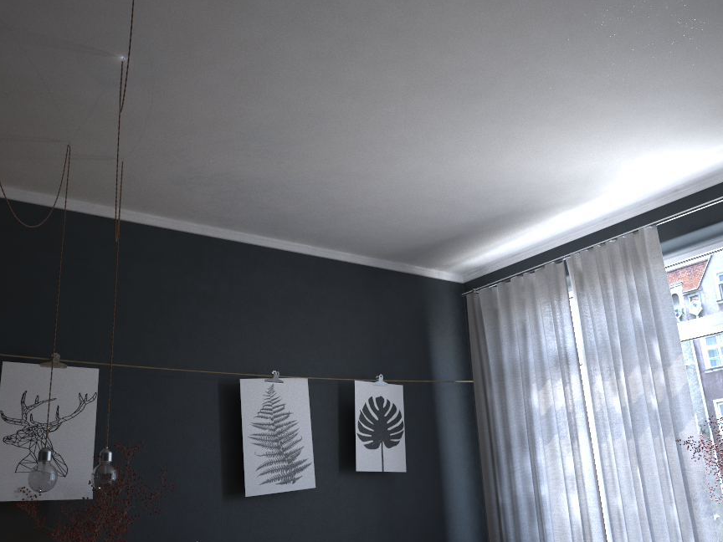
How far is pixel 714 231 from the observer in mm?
4310

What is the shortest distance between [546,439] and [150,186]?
2.87m

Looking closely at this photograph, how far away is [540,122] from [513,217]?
1210 millimetres

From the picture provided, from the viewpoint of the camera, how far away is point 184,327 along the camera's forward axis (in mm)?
4330

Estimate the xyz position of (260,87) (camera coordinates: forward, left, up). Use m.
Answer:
(3.14, 0.43, 0.78)

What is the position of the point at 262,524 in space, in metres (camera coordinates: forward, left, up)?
(4.27, 0.57, -1.45)

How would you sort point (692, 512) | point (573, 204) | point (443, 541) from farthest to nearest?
point (443, 541) → point (573, 204) → point (692, 512)

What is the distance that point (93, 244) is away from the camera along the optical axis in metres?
4.15

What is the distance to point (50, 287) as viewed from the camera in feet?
12.9

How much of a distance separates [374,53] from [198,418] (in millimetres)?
2339

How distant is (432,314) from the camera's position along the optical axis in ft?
18.2

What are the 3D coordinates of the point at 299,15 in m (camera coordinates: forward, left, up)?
(2.70, 0.22, 0.93)

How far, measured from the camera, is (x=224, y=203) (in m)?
4.27

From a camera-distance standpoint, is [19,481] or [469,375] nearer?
[19,481]

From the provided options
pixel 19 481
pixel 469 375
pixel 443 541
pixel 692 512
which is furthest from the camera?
pixel 469 375

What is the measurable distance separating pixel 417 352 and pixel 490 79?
2.60 m

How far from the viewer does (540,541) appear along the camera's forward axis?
465 cm

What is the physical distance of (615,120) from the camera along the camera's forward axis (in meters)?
3.56

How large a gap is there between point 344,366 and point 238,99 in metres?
2.23

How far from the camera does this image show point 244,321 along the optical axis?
180 inches

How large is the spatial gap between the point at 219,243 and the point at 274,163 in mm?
991

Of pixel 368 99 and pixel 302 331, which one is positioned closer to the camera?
pixel 368 99

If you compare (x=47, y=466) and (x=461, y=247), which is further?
(x=461, y=247)
